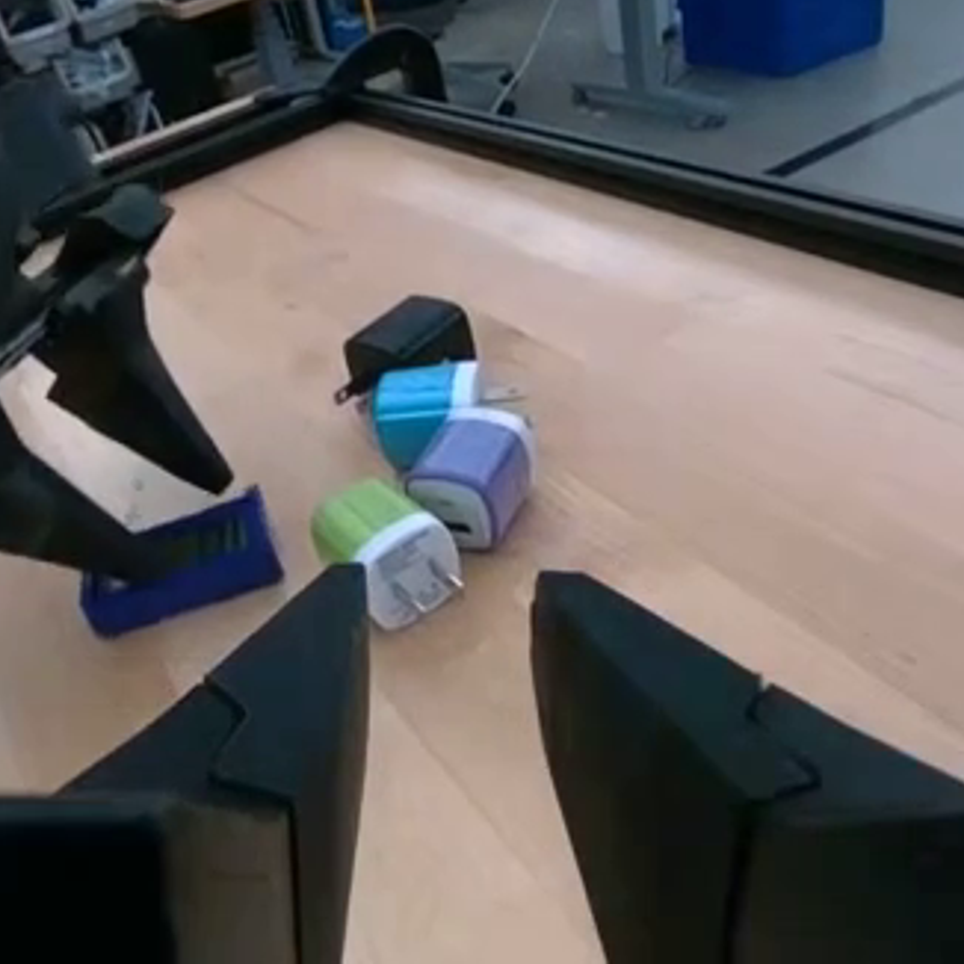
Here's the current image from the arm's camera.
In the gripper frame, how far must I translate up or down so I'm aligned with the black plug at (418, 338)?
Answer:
down 1.3 inches
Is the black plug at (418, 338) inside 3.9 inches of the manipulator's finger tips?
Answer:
no
